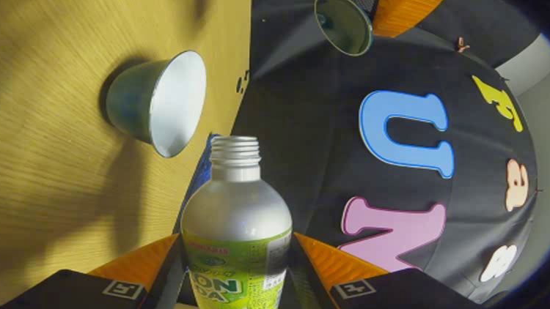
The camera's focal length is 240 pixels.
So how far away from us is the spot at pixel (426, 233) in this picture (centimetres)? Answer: 47.3 cm
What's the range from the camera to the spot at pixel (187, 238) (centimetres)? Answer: 11.6 cm
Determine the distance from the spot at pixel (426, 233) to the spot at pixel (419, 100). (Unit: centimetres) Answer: 39.1 cm
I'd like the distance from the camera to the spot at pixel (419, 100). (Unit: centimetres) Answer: 54.7 cm
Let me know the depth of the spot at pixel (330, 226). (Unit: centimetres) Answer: 51.1 cm
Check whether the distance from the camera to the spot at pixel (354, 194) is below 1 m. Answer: Yes
